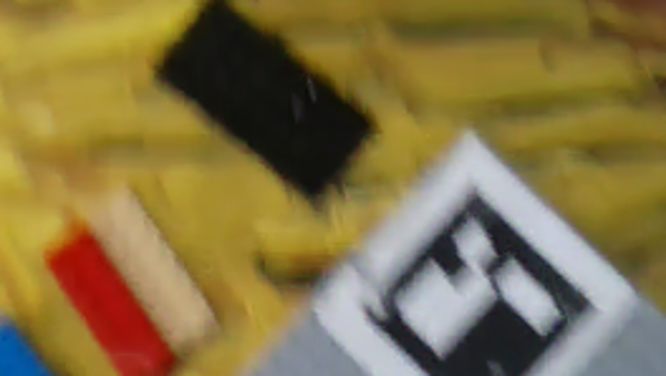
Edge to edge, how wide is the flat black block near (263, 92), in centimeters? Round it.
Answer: roughly 3 cm
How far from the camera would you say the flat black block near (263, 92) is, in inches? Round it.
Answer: roughly 13 in
